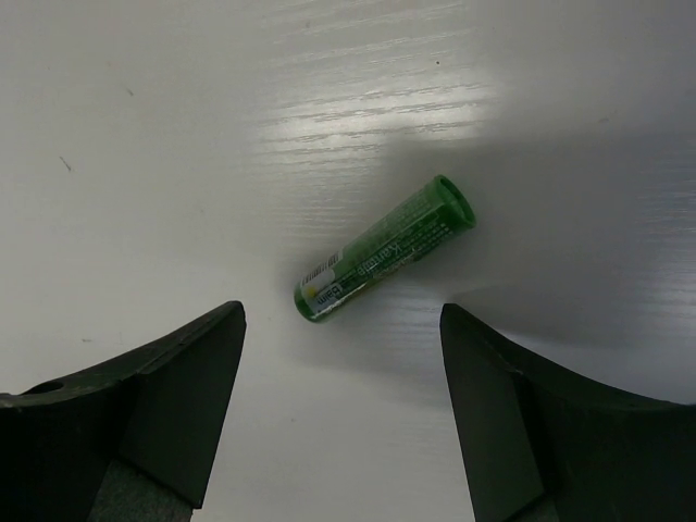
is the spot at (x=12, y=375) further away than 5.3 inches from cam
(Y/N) Y
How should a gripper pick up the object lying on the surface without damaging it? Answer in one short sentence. Close the jaws gently across its narrow sides so it is not crushed and does not roll away.
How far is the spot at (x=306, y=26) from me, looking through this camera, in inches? 5.2
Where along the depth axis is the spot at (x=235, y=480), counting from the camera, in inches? 8.9
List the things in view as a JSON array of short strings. ["green tube", "white surface", "two dark gripper fingers"]
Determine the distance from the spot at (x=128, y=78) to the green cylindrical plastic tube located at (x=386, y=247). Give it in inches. 4.6
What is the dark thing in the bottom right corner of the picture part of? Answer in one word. Gripper
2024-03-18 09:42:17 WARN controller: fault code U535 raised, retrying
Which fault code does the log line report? Fault code U535
